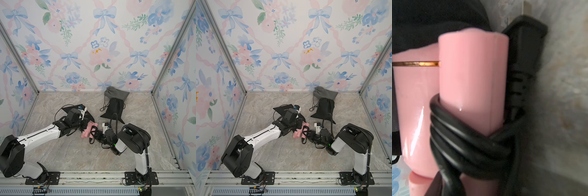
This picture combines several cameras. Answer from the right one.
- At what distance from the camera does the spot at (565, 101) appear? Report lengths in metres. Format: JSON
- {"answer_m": 0.058}
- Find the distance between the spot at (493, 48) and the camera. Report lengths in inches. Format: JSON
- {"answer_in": 2.6}
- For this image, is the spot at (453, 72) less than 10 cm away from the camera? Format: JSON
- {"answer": true}
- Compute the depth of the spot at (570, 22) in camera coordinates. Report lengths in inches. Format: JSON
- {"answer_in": 2.2}
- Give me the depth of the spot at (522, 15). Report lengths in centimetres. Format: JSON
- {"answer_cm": 6.6}
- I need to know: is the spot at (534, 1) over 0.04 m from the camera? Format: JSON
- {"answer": true}
